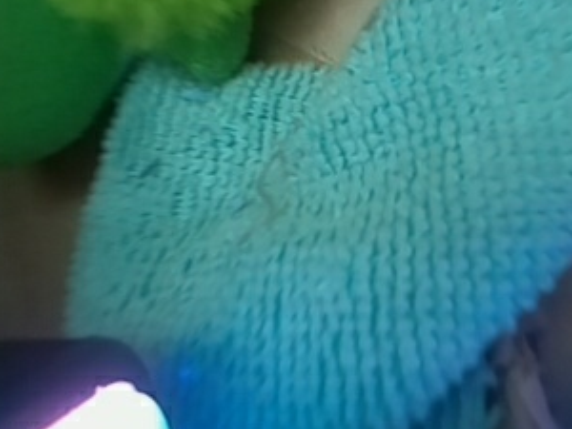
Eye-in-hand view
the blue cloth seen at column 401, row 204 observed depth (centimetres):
8.4
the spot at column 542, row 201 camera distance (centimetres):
7.7
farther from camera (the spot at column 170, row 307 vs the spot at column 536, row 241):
spot at column 170, row 307
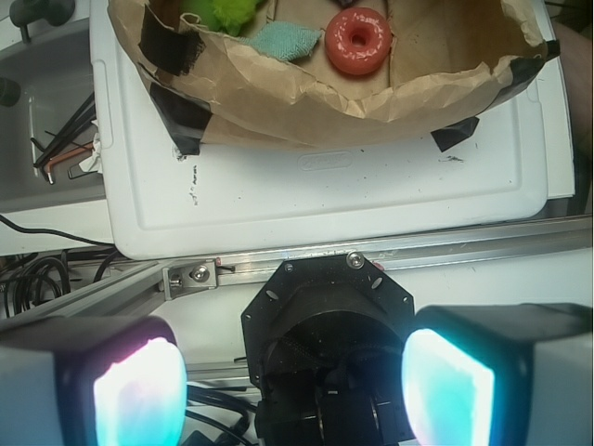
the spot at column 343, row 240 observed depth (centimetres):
27.1
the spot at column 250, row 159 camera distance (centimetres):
27.1
